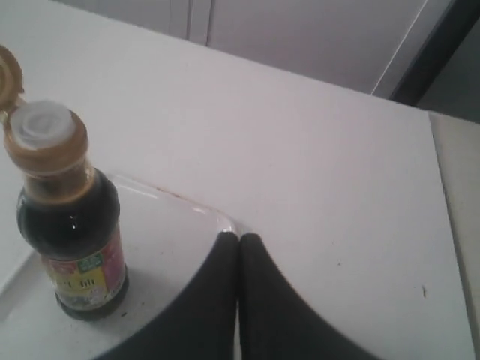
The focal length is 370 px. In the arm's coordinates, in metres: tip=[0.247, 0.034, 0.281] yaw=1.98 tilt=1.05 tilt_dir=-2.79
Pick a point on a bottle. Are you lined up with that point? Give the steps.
Bottle: pixel (71, 225)
Where the gripper would land if lowered vertically: below the picture
Offset right in the picture ~ -0.096 m
Offset up in the picture ~ 0.071 m
Picture right, in the arm's axes = (cos(yaw), sin(yaw)) = (cos(1.98), sin(1.98)) = (-0.398, 0.917)
Picture up, in the arm's axes = (-sin(yaw), cos(yaw)) = (-0.917, -0.398)
Move = offset right * picture right + offset up * picture up = -0.096 * (-0.398, 0.917) + 0.071 * (-0.917, -0.398) = (-0.027, -0.116) m
Goal = tip + move = (0.247, 0.034) + (-0.027, -0.116) = (0.220, -0.082) m
Distance to move = sqrt((-0.027)**2 + (-0.116)**2) = 0.119 m
Lined up (within 0.02 m)? 0.119 >= 0.02, so no
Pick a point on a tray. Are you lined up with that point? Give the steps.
Tray: pixel (161, 217)
Where the gripper would land if lowered vertically: below the picture
Offset right in the picture ~ -0.057 m
Offset up in the picture ~ 0.182 m
Picture right, in the arm's axes = (cos(yaw), sin(yaw)) = (cos(1.98), sin(1.98)) = (-0.398, 0.917)
Picture up, in the arm's axes = (-sin(yaw), cos(yaw)) = (-0.917, -0.398)
Move = offset right * picture right + offset up * picture up = -0.057 * (-0.398, 0.917) + 0.182 * (-0.917, -0.398) = (-0.144, -0.125) m
Goal = tip + move = (0.247, 0.034) + (-0.144, -0.125) = (0.103, -0.091) m
Distance to move = sqrt((-0.144)**2 + (-0.125)**2) = 0.191 m
Lined up (within 0.02 m)? 0.191 >= 0.02, so no
